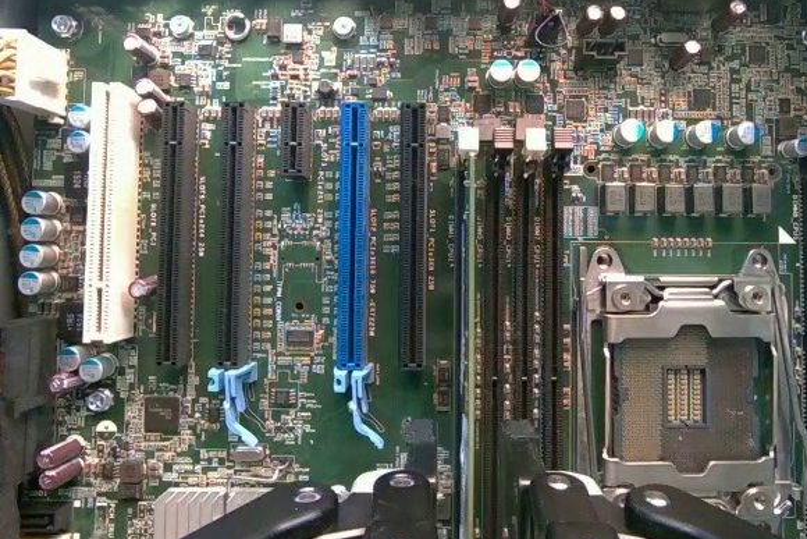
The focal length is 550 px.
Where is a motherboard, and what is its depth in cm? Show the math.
Pixel: (356, 226)
Endpoints: (35, 264), (803, 262)
Size in the image = sqrt((803 - 35)**2 + (264 - 262)**2) = 768 px
True size ~ 26.9 cm
Depth = focal length * true size / size in the image = 550 * 26.9 / 768 = 19.3 cm
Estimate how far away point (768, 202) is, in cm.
19.1
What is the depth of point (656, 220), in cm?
19.5
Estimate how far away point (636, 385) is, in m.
0.190
